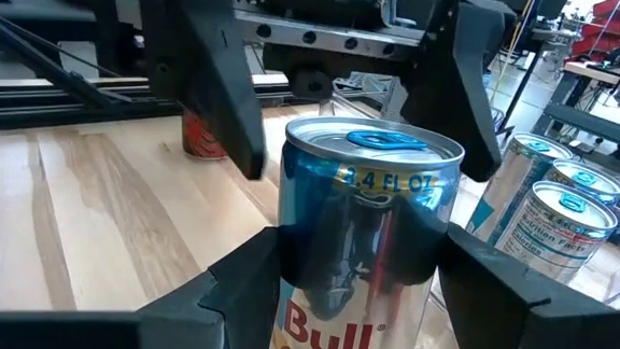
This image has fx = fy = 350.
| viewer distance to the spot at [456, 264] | 85 millimeters |
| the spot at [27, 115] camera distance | 449 millimeters |
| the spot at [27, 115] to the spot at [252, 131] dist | 489 millimeters |
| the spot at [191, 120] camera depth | 436 millimeters |
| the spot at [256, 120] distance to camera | 106 millimeters |
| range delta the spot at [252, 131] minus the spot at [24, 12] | -592 millimeters |
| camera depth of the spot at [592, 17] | 3139 millimeters |
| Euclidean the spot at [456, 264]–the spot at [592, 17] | 4227 millimeters |
